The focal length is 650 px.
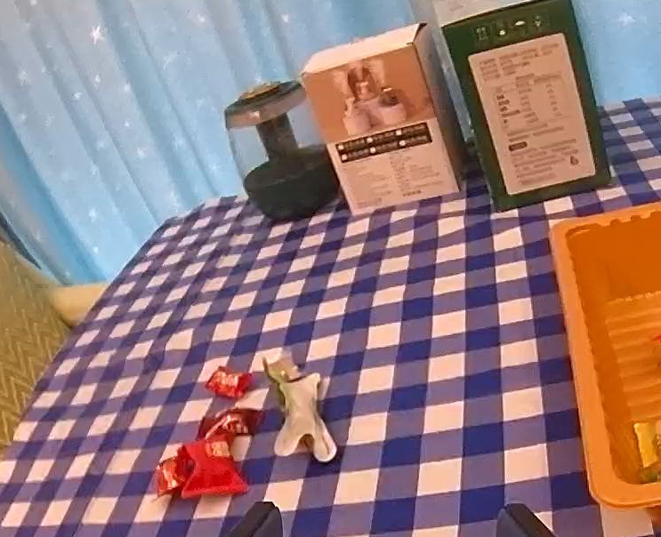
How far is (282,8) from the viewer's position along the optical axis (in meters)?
1.004

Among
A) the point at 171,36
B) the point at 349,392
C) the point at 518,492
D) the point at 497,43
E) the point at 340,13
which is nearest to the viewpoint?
the point at 518,492

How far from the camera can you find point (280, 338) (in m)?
0.614

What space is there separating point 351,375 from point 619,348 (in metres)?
0.210

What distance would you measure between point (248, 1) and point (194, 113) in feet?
0.877

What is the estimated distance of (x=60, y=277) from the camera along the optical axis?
5.408 feet

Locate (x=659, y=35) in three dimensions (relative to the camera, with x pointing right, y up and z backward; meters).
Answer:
(0.431, 0.329, -0.784)

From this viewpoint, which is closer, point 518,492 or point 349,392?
point 518,492

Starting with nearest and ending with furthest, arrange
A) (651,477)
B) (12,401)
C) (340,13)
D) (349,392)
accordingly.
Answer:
1. (651,477)
2. (349,392)
3. (340,13)
4. (12,401)

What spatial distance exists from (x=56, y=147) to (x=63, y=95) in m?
0.133

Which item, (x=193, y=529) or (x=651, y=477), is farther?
(x=193, y=529)

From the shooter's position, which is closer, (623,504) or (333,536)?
(623,504)

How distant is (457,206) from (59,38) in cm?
95.3

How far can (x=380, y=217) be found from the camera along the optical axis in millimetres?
759

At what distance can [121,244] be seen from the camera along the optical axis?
1.522 m

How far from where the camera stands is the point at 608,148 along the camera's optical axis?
71.8 centimetres

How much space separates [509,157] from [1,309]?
1.184m

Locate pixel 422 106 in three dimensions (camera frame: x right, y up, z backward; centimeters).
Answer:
(9.7, 17.9, -71.2)

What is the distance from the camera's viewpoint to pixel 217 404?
0.562 metres

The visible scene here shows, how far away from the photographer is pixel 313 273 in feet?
2.295

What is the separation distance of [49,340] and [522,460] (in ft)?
4.166

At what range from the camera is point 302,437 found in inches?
17.82

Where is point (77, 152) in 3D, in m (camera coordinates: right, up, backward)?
(-0.569, 0.272, -1.419)
